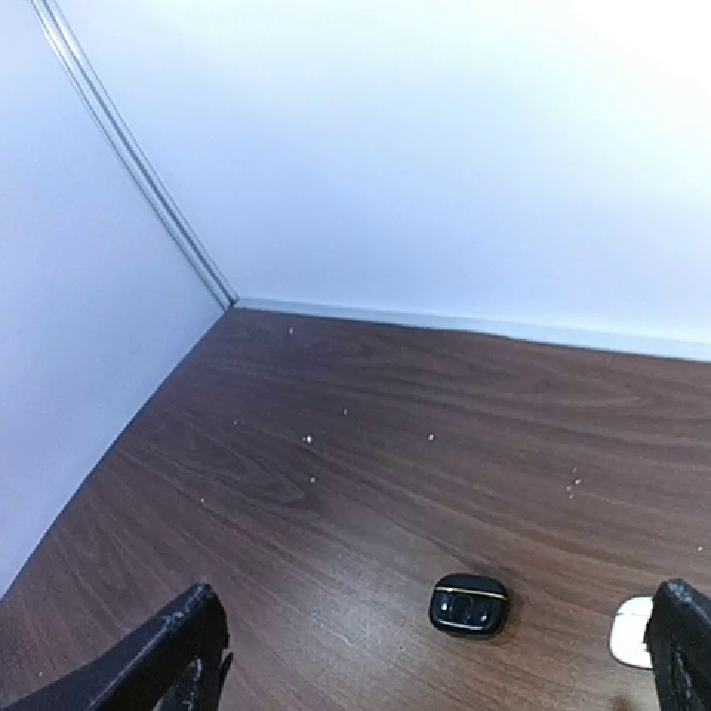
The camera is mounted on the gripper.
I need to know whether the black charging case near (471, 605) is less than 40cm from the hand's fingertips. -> yes
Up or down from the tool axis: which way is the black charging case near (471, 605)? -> down
